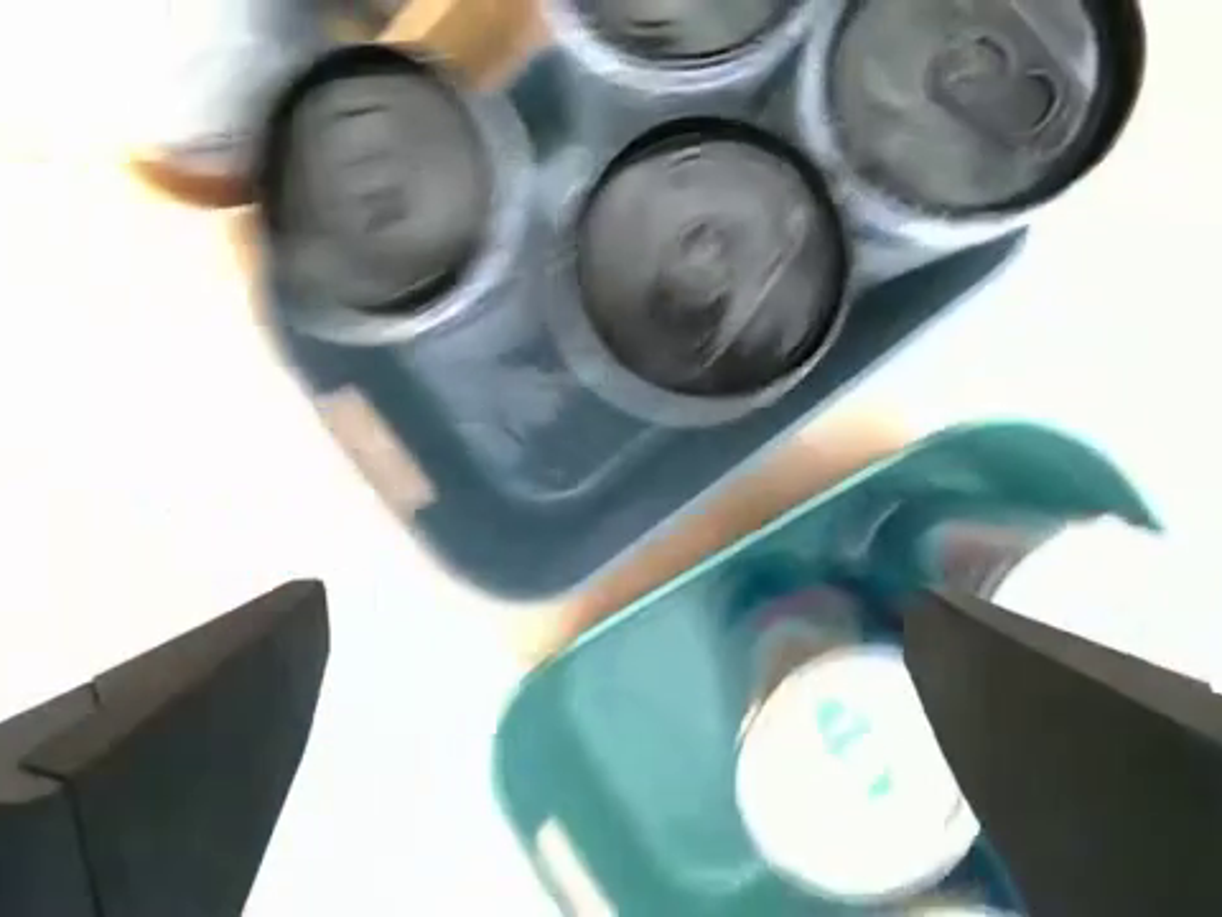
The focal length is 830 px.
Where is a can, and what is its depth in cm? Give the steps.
Pixel: (393, 169)
Opposite edges: (258, 194), (525, 194)
Size in the image = 525 - 258 = 267 px
Real size ~ 5.2 cm
Depth = focal length * real size / size in the image = 830 * 5.2 / 267 = 16.2 cm
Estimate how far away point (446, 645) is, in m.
0.322
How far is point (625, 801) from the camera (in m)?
0.317
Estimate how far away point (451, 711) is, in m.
0.324
